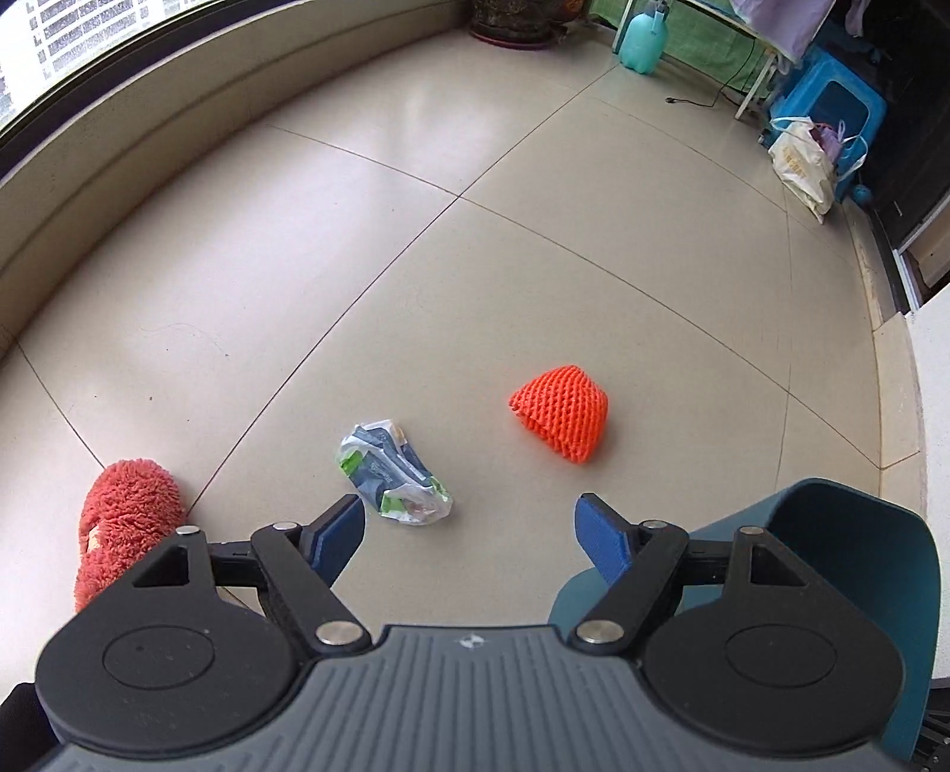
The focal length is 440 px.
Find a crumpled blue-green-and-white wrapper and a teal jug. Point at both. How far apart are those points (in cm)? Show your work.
Crumpled blue-green-and-white wrapper: pixel (391, 475), depth ≈ 39.0 cm
Teal jug: pixel (642, 42), depth ≈ 96.1 cm
Offset across the image ≈ 127.8 cm
Depth offset = 96.1 - 39.0 = 57.1 cm
Straight-line distance = √(offset across the image² + depth offset²) = √(127.8² + 57.1²) = 140.0 cm
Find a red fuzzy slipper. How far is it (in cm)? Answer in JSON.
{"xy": [124, 510], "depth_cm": 29.0}
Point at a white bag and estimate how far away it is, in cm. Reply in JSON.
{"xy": [801, 160], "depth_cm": 80.0}
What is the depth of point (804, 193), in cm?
85.0
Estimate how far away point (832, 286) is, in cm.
72.1
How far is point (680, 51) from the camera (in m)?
1.094
